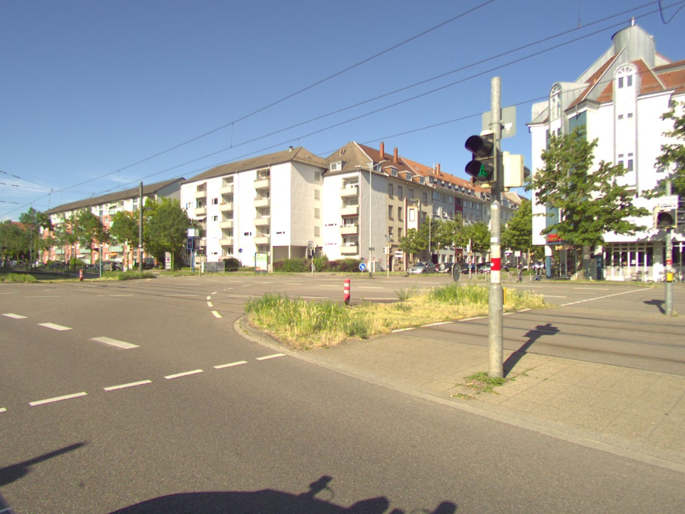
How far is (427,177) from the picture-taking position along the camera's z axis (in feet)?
262

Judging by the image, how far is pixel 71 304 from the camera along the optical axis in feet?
49.0

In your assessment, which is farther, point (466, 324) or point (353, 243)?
point (353, 243)

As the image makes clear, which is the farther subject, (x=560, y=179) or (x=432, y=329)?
(x=560, y=179)

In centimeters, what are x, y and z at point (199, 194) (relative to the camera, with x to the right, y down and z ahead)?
(-2373, -1002, 7140)

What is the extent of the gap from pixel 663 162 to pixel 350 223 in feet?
125

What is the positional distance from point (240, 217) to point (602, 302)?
56179mm

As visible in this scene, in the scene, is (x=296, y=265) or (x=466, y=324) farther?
(x=296, y=265)

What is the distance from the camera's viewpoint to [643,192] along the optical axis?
34.7m

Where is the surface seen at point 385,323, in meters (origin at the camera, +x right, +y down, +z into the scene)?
(0.84, 1.28, 8.83)

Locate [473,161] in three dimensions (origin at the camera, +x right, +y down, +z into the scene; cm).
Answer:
(147, -105, 505)

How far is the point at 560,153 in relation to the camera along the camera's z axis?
29.6 meters

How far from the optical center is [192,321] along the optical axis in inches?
400

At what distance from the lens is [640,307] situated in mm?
14169

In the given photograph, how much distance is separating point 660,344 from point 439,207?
7471cm

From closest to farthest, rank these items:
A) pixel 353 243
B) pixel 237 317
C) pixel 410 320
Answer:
pixel 410 320
pixel 237 317
pixel 353 243

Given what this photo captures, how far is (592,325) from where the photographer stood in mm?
9927

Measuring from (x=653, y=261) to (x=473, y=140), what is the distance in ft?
131

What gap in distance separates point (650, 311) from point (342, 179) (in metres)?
51.7

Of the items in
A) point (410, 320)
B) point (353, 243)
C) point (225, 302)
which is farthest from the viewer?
point (353, 243)

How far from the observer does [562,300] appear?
54.3 feet

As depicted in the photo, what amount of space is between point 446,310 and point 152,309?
8708 mm

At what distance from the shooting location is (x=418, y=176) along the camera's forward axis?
3171 inches
